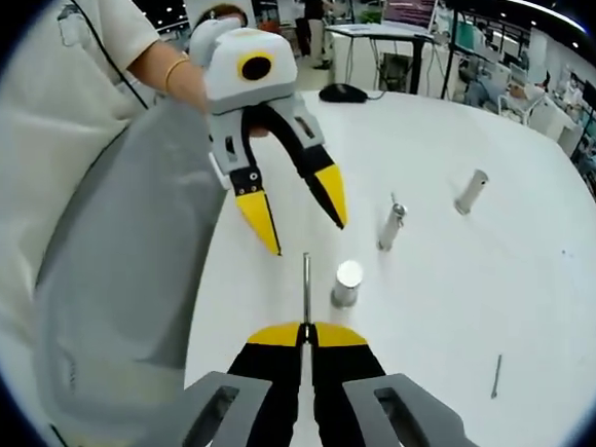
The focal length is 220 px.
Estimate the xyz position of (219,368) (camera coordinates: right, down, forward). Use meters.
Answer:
(-0.076, 0.138, 0.165)

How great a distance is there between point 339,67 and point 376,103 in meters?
1.67

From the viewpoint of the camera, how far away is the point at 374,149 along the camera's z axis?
0.32 meters

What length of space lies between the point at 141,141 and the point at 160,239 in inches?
5.13

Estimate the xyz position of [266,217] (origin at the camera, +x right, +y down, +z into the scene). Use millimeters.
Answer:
(-21, -4, 148)

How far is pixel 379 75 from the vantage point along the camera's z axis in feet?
5.13

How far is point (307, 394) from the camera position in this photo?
0.15 metres

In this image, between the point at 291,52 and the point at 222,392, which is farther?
the point at 291,52

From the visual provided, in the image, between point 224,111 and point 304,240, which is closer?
point 224,111

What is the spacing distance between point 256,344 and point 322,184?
11.7cm

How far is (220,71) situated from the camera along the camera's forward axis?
119mm

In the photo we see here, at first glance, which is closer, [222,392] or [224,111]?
[222,392]

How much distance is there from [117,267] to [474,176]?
0.42m

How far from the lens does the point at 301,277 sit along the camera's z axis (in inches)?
8.38

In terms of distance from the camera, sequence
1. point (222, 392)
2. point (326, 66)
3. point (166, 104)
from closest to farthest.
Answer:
1. point (222, 392)
2. point (166, 104)
3. point (326, 66)

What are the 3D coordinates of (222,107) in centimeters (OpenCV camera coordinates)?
(-6.1, -9.4, 15.0)

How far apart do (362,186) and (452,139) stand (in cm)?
25.5

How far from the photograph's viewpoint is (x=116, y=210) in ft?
0.60

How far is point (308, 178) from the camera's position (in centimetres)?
16.2

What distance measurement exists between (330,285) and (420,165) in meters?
0.23

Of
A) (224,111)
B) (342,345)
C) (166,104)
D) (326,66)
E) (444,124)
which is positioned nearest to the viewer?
(342,345)

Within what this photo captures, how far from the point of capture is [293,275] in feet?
0.71

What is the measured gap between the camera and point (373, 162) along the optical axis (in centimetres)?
29.9
